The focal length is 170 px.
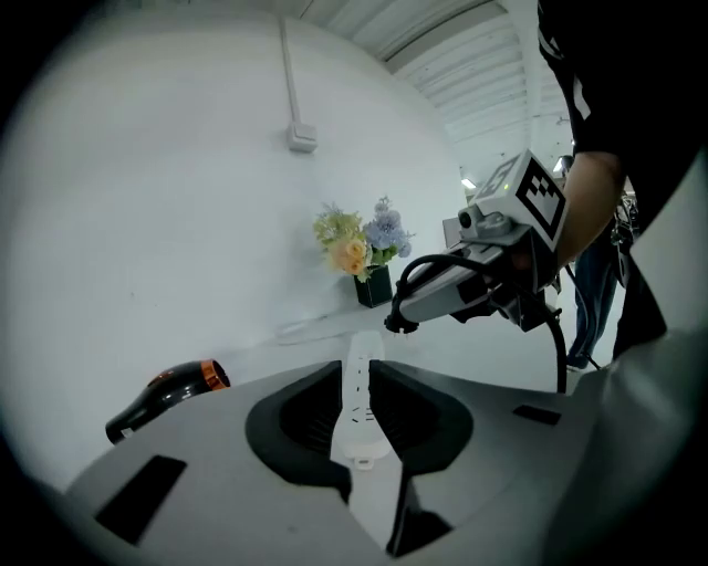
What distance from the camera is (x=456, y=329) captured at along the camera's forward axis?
312mm

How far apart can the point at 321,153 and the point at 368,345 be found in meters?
0.65

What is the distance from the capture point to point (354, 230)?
15.16 inches

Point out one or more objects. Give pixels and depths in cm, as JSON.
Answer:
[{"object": "white power strip", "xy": [356, 399], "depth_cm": 16.7}]

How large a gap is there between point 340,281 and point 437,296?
46.4 cm

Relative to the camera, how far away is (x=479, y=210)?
0.14 meters

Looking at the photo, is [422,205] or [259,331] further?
[422,205]

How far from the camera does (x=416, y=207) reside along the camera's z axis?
2.954 ft

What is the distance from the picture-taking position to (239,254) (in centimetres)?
38.4

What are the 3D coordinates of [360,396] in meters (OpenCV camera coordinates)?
(0.006, 0.133, 0.171)

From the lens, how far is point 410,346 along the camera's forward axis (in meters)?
0.30

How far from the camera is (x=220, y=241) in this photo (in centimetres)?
35.2

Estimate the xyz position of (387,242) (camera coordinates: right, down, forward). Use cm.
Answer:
(8.1, -9.9, 40.9)

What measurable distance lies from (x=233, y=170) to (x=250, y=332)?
451mm

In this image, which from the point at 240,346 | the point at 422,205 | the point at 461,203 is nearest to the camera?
the point at 240,346

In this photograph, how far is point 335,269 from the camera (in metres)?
0.44

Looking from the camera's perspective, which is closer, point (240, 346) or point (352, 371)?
point (352, 371)

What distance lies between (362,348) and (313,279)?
31.0 centimetres
